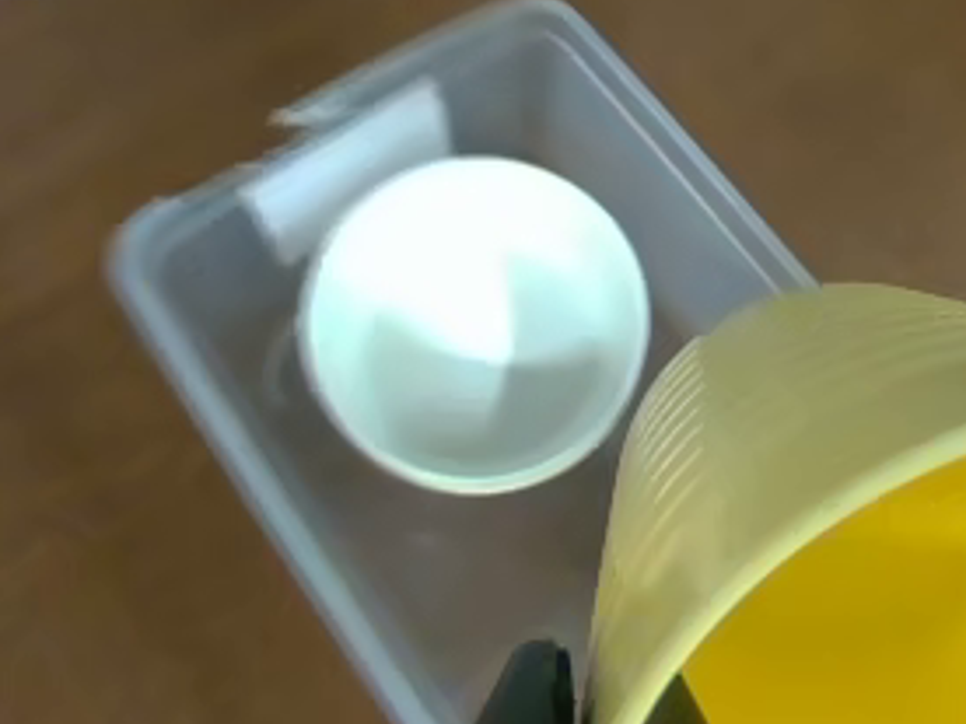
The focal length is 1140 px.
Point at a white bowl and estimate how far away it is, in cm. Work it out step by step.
Pixel: (477, 316)
Edges: (299, 325), (649, 325)
Span in pixels = 649 - 299 = 350 px
True span ~ 12.2 cm
Distance = focal length * true span / span in pixels = 1140 * 12.2 / 350 = 39.7 cm
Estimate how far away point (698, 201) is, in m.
0.40
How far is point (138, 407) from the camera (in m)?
0.45
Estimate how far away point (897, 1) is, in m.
0.54
